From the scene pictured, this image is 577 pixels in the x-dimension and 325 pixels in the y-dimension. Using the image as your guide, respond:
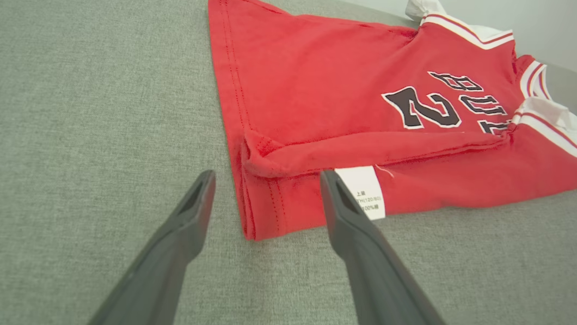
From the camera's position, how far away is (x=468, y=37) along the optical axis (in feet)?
1.07

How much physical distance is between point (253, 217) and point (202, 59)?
4.95 inches

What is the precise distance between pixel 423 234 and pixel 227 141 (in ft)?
0.46

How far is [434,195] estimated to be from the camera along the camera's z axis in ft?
0.58

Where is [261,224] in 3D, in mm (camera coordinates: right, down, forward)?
(-15, 34, 145)

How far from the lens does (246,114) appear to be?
0.17m

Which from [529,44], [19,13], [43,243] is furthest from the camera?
[529,44]

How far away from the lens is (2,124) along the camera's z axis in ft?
0.43

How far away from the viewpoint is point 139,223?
13.0 centimetres

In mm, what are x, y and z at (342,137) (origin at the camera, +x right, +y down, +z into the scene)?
(34, -16, 170)

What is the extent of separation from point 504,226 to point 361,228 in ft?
0.63

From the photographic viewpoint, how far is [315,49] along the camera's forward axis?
226 mm

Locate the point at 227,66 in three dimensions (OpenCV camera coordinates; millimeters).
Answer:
(-46, -72, 190)

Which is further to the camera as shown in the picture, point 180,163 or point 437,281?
point 437,281

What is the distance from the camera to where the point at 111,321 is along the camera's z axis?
0.05 m

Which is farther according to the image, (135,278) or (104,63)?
(104,63)

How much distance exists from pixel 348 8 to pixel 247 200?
282mm

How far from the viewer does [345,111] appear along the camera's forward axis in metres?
0.20

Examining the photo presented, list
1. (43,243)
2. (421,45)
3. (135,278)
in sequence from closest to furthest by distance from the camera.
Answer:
(135,278), (43,243), (421,45)

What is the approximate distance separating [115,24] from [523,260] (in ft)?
1.16

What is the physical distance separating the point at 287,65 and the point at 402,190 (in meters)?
0.12

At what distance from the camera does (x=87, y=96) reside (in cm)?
15.2

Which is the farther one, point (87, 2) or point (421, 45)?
point (421, 45)
